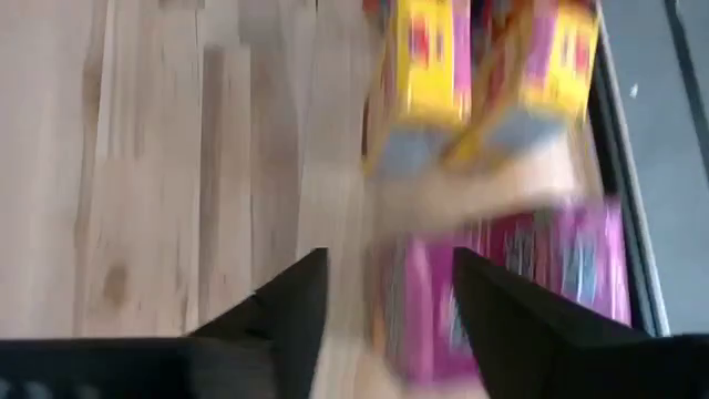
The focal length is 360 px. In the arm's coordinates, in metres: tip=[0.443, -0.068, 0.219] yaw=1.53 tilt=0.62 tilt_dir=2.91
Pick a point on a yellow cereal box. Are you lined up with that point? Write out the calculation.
Yellow cereal box: pixel (533, 75)
Spot straight below the gripper: (343, 279)
Error right in the image ≈ 0.090 m
Error up in the image ≈ 0.105 m
Image right, in the arm's axes = (cos(yaw), sin(yaw)) = (cos(1.53), sin(1.53)) = (0.041, 0.999)
Image up, in the arm's axes = (-sin(yaw), cos(yaw)) = (-0.999, 0.041)
Move = error right × image right + error up × image up = 0.090 × (0.041, 0.999) + 0.105 × (-0.999, 0.041) = (-0.101, 0.094) m
Target = tip + move = (0.443, -0.068) + (-0.101, 0.094) = (0.342, 0.026) m
Length of the move = √((-0.101)² + 0.094²) = 0.138 m
Lined up (within 0.02 m)? 0.138 ≥ 0.02, so no
